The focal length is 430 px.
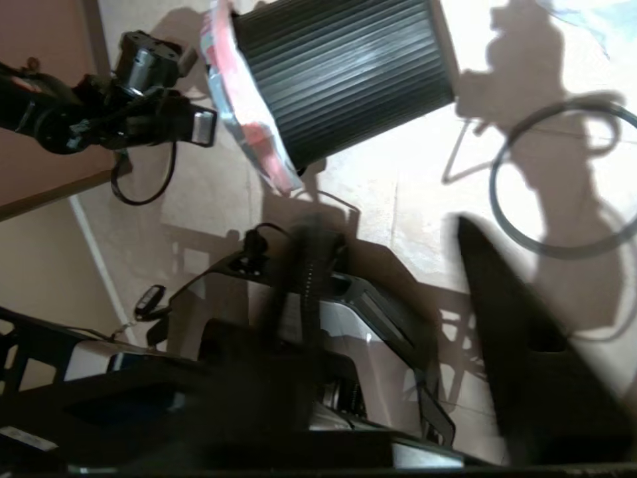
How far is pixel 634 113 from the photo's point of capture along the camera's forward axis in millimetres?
573

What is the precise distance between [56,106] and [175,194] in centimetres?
51.8

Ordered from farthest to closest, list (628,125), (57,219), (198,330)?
(57,219)
(198,330)
(628,125)

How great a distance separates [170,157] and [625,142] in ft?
2.752

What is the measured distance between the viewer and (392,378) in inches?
24.98

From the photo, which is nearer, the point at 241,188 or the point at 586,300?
the point at 586,300

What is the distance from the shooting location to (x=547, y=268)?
0.706m

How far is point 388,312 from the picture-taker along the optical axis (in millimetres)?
670

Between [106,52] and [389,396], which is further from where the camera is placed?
[106,52]

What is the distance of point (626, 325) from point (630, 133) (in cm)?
32.5

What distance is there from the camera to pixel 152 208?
1.026 meters

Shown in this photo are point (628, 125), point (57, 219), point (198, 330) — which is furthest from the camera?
point (57, 219)

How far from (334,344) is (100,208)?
2.463ft

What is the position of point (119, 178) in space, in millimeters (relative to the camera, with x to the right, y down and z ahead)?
(-434, -133, 988)

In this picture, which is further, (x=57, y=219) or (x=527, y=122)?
(x=57, y=219)

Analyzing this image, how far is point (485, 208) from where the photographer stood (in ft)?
2.346

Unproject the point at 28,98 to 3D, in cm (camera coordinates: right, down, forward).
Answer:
(-28.3, -13.7, 44.6)

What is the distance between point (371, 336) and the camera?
61.4 centimetres

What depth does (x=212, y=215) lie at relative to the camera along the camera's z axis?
96.4cm

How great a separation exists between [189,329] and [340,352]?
273 millimetres

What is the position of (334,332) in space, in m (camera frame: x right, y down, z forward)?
(0.025, 0.138, 0.632)

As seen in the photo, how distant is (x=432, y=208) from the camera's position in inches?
29.61

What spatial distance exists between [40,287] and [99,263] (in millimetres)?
149
